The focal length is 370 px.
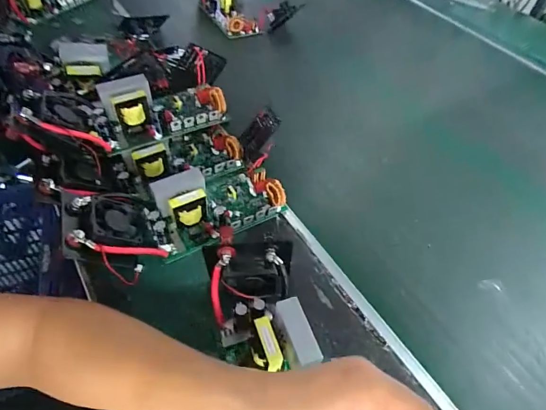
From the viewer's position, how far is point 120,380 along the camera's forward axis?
290 mm

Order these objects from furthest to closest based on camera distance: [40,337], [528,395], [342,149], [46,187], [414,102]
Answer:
[528,395] > [342,149] > [414,102] > [46,187] > [40,337]

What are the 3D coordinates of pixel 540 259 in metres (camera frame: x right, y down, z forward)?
(0.922, 0.187, 1.293)

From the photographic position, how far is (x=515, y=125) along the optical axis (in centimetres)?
110.3

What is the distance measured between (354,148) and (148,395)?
98.0 cm

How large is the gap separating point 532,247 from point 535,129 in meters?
0.441

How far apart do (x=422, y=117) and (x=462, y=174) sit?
27.9 centimetres

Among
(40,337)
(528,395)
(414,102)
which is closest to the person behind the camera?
(40,337)

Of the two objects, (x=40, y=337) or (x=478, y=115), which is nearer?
(x=40, y=337)

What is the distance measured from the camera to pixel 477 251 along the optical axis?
4.621 ft

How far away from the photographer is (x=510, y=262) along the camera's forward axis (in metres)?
1.349

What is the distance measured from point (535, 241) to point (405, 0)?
0.915m

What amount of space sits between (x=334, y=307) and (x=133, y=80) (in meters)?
0.436

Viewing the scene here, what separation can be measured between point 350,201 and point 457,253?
0.490 meters

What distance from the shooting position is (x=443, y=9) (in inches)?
45.02

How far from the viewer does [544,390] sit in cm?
131.0

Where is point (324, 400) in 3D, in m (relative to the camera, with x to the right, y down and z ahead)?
(0.032, 0.121, 0.232)

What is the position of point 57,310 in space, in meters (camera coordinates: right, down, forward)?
(-0.194, 0.095, 0.337)

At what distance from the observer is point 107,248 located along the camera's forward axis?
43.7 centimetres

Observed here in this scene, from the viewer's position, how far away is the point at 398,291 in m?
1.484

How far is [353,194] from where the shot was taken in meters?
1.264

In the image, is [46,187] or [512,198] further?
[512,198]
